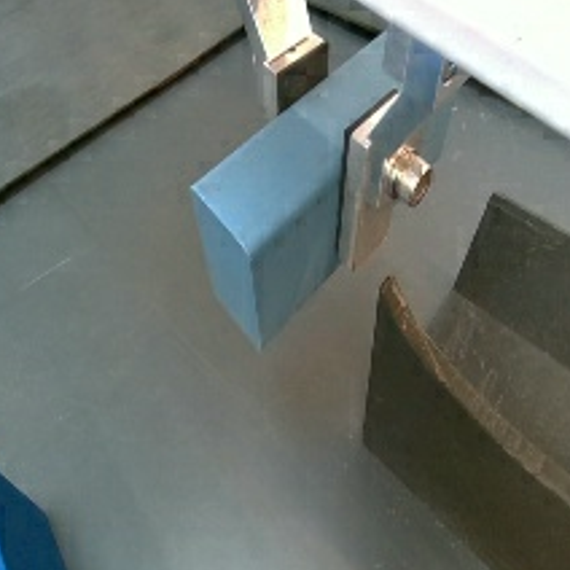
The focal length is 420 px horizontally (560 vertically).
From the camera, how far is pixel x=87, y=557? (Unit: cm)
In camera coordinates, pixel x=87, y=557 has a depth of 16.4 centimeters.
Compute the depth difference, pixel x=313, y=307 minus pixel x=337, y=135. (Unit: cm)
Along the optical axis, pixel x=313, y=307 is offset behind pixel x=337, y=135 by 8.7 centimeters.
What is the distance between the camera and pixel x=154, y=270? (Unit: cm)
The camera sees pixel x=154, y=270 at a depth of 23.9 centimeters.
